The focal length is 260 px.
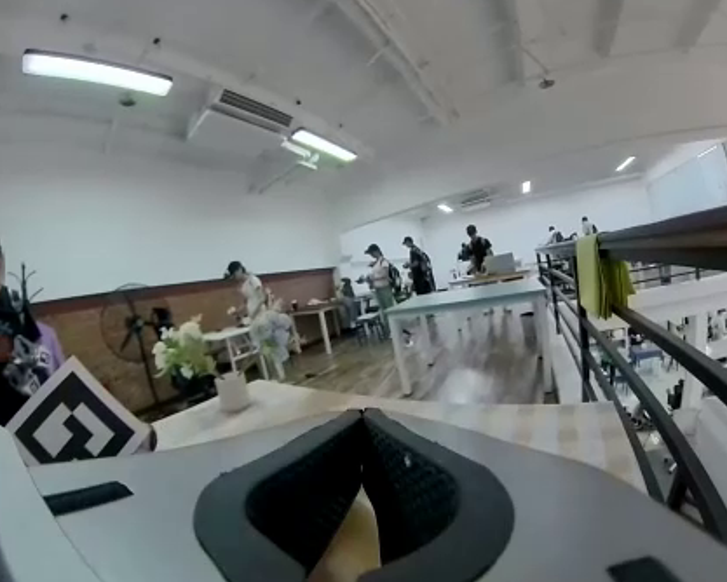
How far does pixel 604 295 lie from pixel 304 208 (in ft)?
14.914

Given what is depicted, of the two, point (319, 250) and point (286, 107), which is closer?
point (286, 107)

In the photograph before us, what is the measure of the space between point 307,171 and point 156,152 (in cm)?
239.6

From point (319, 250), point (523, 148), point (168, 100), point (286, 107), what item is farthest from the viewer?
point (319, 250)

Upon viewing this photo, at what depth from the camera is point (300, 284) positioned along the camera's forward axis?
4398mm

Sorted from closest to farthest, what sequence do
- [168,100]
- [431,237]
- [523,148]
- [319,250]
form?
[168,100] < [523,148] < [319,250] < [431,237]

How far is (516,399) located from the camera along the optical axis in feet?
5.262

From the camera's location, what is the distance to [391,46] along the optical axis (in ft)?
6.678

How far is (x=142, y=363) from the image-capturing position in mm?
2327

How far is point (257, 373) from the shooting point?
305.1cm

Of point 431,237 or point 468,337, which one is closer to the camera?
point 468,337

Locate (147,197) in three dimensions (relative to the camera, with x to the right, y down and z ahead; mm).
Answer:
(-2558, -1093, 2489)

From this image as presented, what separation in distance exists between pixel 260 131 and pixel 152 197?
5.145ft

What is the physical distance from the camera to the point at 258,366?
3.193 meters

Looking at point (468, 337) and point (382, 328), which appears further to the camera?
point (382, 328)

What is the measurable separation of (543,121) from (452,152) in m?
1.465

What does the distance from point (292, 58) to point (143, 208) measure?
7.686 feet

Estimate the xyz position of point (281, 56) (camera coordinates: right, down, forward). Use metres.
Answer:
(-0.822, -2.350, 2.038)

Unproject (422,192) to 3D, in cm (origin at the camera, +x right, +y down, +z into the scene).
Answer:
(98.1, -162.5, 412.3)

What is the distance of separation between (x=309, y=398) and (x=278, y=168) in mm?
3917

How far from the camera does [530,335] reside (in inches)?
103.95

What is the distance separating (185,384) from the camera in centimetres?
204.5

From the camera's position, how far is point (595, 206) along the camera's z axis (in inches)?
151.88
